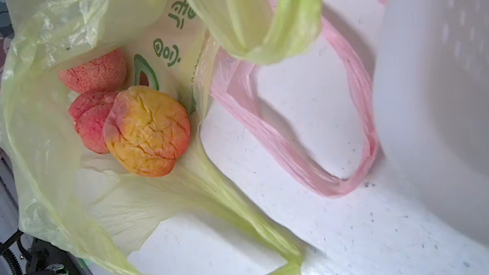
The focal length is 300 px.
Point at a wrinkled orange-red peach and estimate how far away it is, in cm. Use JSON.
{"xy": [147, 125], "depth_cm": 23.5}
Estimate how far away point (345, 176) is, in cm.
19.7
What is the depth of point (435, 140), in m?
0.084
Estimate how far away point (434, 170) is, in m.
0.083
